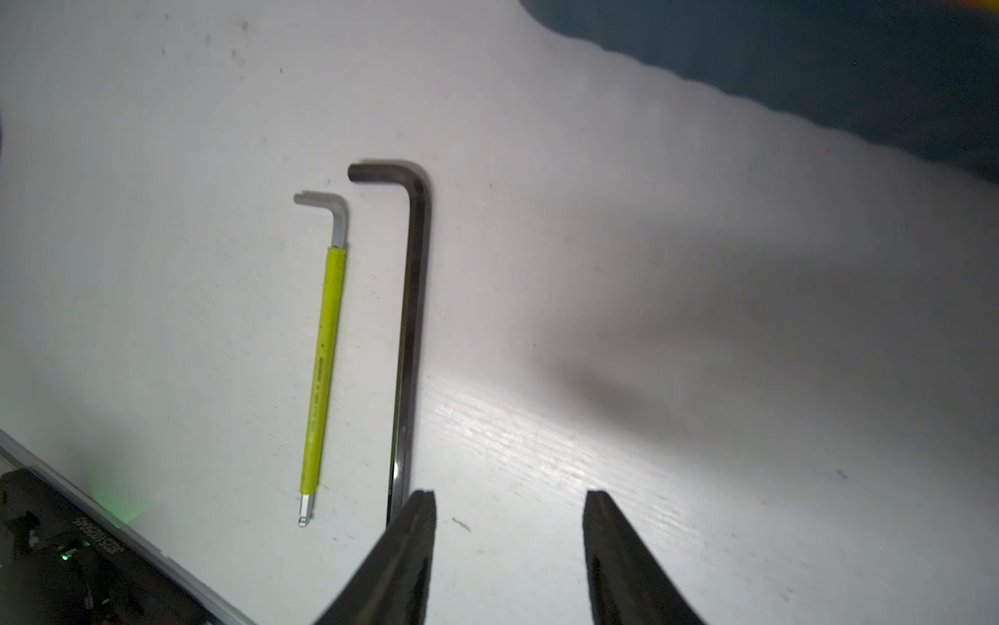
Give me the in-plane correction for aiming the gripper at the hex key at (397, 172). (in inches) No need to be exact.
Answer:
Go 2 inches to the left and 3 inches up.
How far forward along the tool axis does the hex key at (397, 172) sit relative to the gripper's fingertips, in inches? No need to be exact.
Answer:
It's 4 inches.
